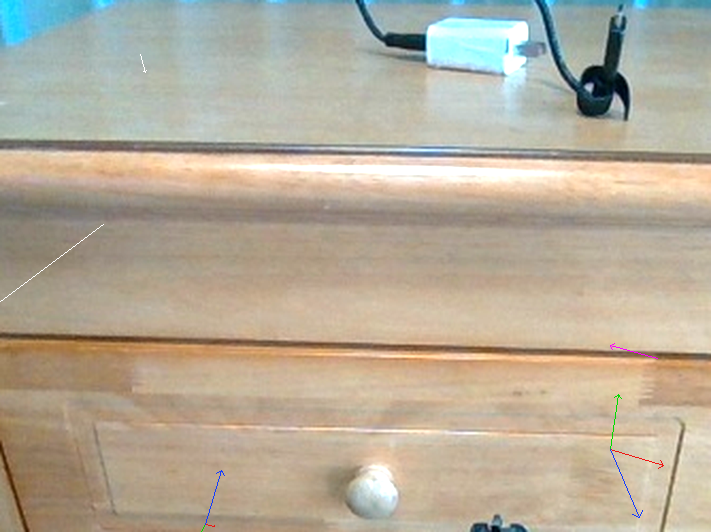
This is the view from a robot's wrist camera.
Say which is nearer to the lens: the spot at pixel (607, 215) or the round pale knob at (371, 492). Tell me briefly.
The spot at pixel (607, 215) is closest.

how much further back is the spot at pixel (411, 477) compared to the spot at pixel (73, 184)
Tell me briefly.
2.4 in farther.

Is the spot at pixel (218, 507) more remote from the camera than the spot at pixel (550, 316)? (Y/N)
Y

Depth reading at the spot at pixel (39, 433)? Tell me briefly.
Depth: 16.4 in.

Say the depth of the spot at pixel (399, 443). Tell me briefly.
15.7 in, roughly.

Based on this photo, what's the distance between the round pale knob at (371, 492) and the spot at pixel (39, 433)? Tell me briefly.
My estimate is 6.5 in.

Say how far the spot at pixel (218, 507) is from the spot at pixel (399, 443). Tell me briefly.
Just about 4.1 in.

